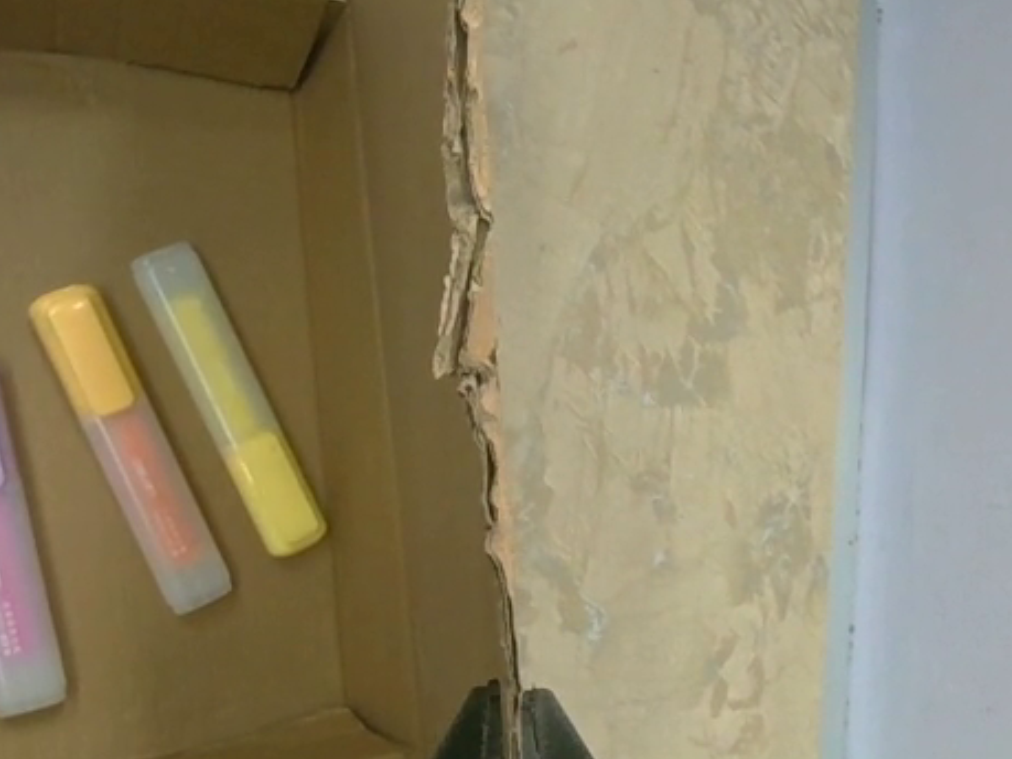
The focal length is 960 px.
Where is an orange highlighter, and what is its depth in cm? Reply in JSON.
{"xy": [71, 318], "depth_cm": 31.7}
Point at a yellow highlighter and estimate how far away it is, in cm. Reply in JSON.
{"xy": [168, 274], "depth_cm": 33.8}
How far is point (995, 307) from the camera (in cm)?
49.2
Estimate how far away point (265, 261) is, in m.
0.356
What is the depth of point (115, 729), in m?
0.326
